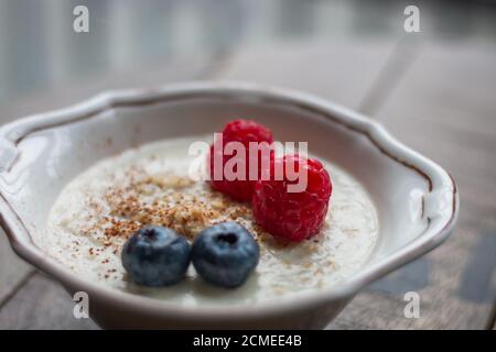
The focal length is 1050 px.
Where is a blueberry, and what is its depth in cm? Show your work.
Location: (225, 254)
Edge pixels: (192, 260), (258, 249)
Apparent span = √((258 − 192)² + (260 − 249)²) = 67 px
True span ≈ 1.6 cm
Depth = focal length × true span ÷ apparent span = 1050 × 1.6 ÷ 67 = 25.1 cm
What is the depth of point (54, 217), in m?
0.282
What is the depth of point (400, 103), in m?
0.407
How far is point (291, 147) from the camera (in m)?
0.324
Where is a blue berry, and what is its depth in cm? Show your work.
Location: (155, 256)
Edge pixels: (121, 256), (189, 256)
Apparent span = 189 − 121 = 68 px
True span ≈ 1.6 cm
Depth = focal length × true span ÷ apparent span = 1050 × 1.6 ÷ 68 = 24.7 cm
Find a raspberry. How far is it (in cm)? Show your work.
Location: (292, 205)
Edge pixels: (271, 233), (319, 162)
Apparent span = √((319 − 271)² + (233 − 162)²) = 86 px
True span ≈ 2.2 cm
Depth = focal length × true span ÷ apparent span = 1050 × 2.2 ÷ 86 = 26.9 cm
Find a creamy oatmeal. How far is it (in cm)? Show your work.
Location: (194, 210)
Edge pixels: (52, 210), (373, 246)
Apparent span = √((373 − 52)² + (246 − 210)²) = 323 px
True span ≈ 8.5 cm
Depth = focal length × true span ÷ apparent span = 1050 × 8.5 ÷ 323 = 27.6 cm
